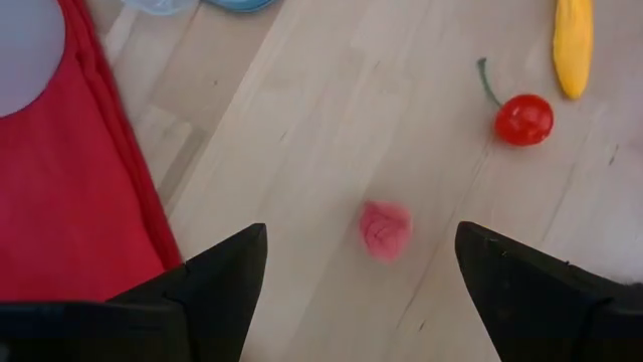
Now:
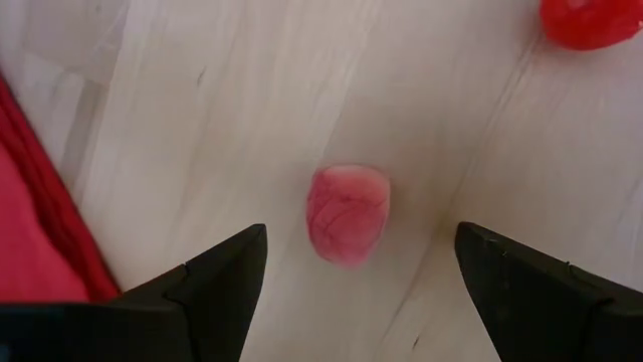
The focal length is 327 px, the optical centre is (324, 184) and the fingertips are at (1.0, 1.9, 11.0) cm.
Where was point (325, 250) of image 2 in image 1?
[375, 248]
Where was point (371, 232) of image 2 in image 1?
[400, 240]
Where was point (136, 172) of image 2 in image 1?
[221, 195]
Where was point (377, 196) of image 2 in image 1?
[405, 217]
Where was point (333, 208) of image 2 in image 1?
[380, 222]
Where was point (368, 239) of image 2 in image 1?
[401, 244]
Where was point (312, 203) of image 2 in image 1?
[365, 219]
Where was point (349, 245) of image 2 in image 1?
[390, 246]
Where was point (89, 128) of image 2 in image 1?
[189, 161]
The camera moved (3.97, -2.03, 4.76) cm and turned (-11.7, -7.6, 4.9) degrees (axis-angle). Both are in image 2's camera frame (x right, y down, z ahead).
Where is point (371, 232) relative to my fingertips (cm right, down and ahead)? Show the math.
Same point in image 1: (400, 240)
Lens distortion: small
With the camera's turn undone = (400, 240) rotated by (11.7, 7.6, -4.9) degrees = (448, 165)
Disparity in x = 448 − 371 = 77 px
Pixels from centre = 448 − 324 = 124 px
Depth = (focal length × move right − pixels from centre × move ahead) ÷ disparity = (327 × 3.97 − 124 × 4.76) ÷ 77 = (1298.19 − 590.24) ÷ 77 = 707.95 ÷ 77 = 9.2 cm
Right of the camera = (x − centre x) × depth ÷ focal length = (371 − 324) × 9.2 ÷ 327 = 1.3 cm
Down from the camera = (y − centre y) × depth ÷ focal length = (232 − 184) × 9.2 ÷ 327 = 1.4 cm
From the fingertips = (right, down, depth) − fingertips = (1.3, 1.4, 9.2) − (1.0, 1.9, 11.0) = (0.3, -0.5, -1.8) cm
If I closed now, would that point be between the fingertips? maybe
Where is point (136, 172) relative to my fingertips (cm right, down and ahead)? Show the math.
Same point in image 1: (221, 195)
Lens distortion: small
With the camera's turn undone = (221, 195) rotated by (11.7, 7.6, -4.9) degrees = (265, 135)
Disparity in x = 265 − 136 = 129 px
Pixels from centre = 265 − 324 = -59 px
Depth = (focal length × move right − pixels from centre × move ahead) ÷ disparity = (327 × 3.97 − (-59) × 4.76) ÷ 129 = (1298.19 − (-280.84)) ÷ 129 = 1579.03 ÷ 129 = 12.2 cm
Right of the camera = (x − centre x) × depth ÷ focal length = (136 − 324) × 12.2 ÷ 327 = -7.0 cm
Down from the camera = (y − centre y) × depth ÷ focal length = (172 − 184) × 12.2 ÷ 327 = -0.4 cm
From the fingertips = (right, down, depth) − fingertips = (-7.0, -0.4, 12.2) − (1.0, 1.9, 11.0) = (-8.0, -2.3, 1.2) cm
If I closed now, would that point be between the fingertips? no
